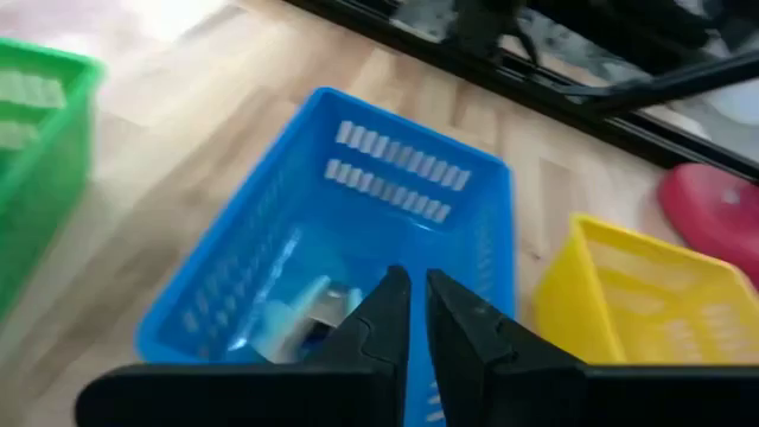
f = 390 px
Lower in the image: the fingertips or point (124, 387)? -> In the image, point (124, 387) appears lower than the fingertips.
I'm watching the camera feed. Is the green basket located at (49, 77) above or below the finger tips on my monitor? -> In the camera image, the green basket located at (49, 77) is above the finger tips.
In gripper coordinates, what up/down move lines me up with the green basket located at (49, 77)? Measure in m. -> The TCP, moving up or down in the gripper's frame to center on the green basket located at (49, 77), needs to go 0.056 m up.
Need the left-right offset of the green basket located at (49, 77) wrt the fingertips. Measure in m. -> Estimate: 0.143 m left.
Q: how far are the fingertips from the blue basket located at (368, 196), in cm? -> The fingertips are 12.9 cm from the blue basket located at (368, 196).
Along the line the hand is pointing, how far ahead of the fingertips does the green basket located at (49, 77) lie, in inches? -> 2.5 in along the approach axis.
